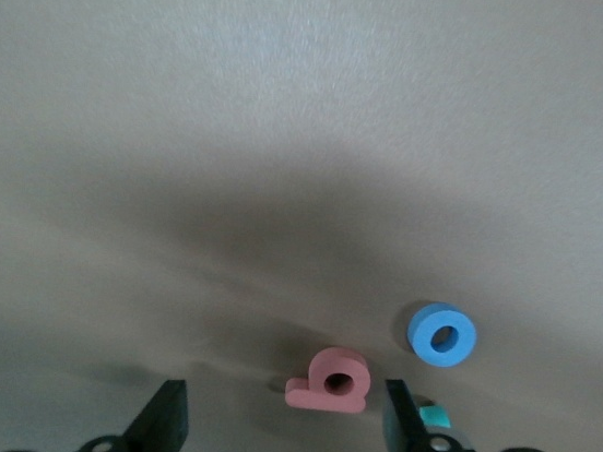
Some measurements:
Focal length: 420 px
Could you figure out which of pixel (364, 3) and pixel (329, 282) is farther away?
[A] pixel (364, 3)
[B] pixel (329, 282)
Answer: [B] pixel (329, 282)
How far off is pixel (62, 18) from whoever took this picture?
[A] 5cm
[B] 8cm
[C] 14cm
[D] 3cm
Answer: [C] 14cm
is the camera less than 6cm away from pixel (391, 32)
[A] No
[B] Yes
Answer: [A] No
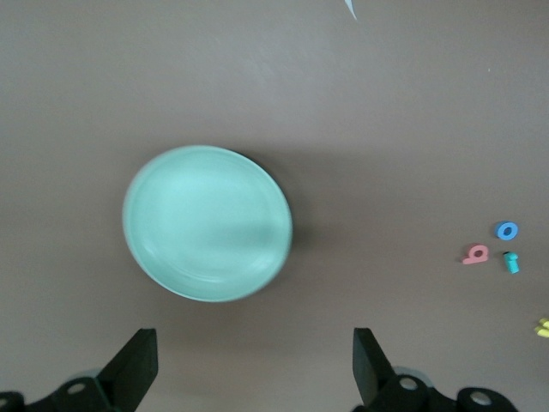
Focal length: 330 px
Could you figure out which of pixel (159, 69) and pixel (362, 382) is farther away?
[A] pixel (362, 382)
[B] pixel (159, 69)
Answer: [B] pixel (159, 69)
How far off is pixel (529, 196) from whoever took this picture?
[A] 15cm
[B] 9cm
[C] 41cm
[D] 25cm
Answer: [C] 41cm
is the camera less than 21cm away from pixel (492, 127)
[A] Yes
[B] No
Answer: [B] No
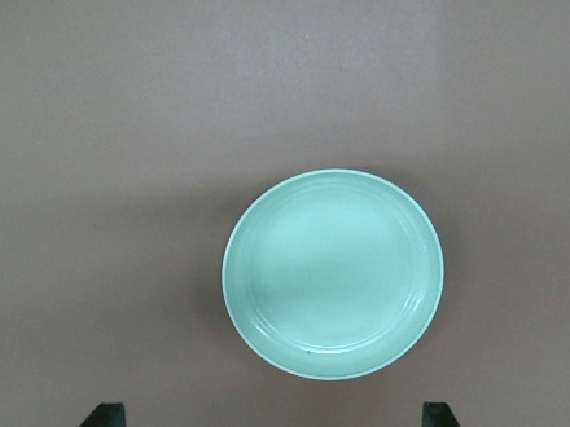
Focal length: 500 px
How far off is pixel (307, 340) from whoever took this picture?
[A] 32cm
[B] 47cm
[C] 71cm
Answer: [B] 47cm
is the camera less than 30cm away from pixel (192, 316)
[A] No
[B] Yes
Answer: [A] No
